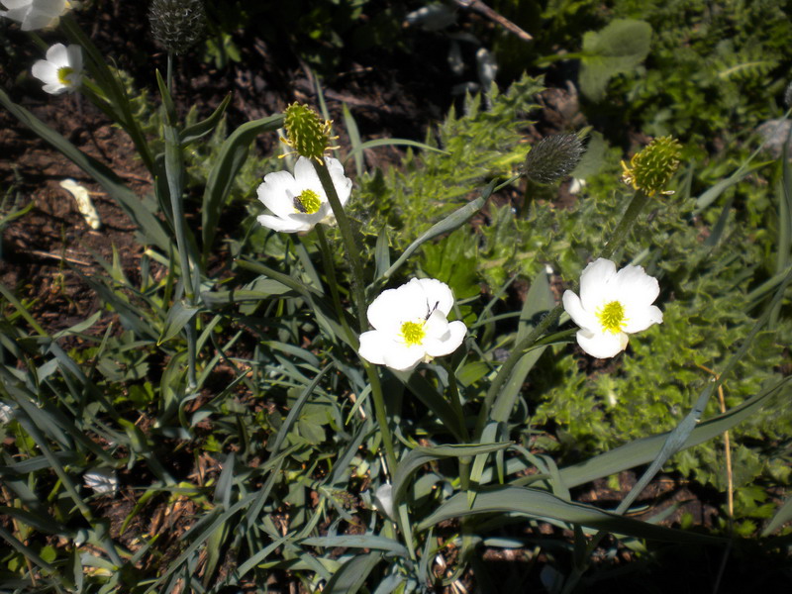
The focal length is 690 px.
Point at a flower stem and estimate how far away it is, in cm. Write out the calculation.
Location: (358, 305)
Edge pixels: (323, 159), (394, 471)
Span in the image = √((394 − 323)² + (471 − 159)²) = 320 px
Real span ≈ 7.9 cm
Depth = focal length × real span / span in the image = 690 × 7.9 / 320 = 17.0 cm
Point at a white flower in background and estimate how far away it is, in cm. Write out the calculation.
Location: (612, 306)
Edge pixels: (580, 346), (643, 268)
Span in the image = √((643 − 580)² + (346 − 268)²) = 100 px
Real span ≈ 2.5 cm
Depth = focal length × real span / span in the image = 690 × 2.5 / 100 = 17.2 cm
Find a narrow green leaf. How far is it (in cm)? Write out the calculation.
Location: (557, 513)
Edge pixels: (436, 510), (721, 540)
Span in the image = √((721 − 436)² + (540 − 510)²) = 287 px
Real span ≈ 7.3 cm
Depth = focal length × real span / span in the image = 690 × 7.3 / 287 = 17.6 cm
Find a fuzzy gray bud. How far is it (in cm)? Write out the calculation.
Location: (553, 157)
Edge pixels: (526, 175), (580, 142)
Span in the image = √((580 − 526)² + (175 − 142)²) = 63 px
Real span ≈ 1.7 cm
Depth = focal length × real span / span in the image = 690 × 1.7 / 63 = 18.6 cm
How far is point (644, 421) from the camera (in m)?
0.244
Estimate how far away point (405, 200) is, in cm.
26.7
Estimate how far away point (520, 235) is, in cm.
27.1
